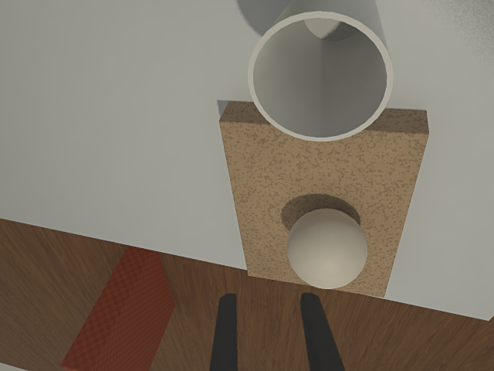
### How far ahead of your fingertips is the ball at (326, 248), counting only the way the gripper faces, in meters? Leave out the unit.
0.161

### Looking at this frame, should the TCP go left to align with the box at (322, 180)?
no

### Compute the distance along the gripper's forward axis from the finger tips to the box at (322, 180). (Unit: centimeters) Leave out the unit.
21.9

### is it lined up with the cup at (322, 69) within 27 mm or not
no

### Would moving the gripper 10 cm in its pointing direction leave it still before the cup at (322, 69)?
yes

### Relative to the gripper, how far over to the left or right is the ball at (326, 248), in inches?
right 2.7

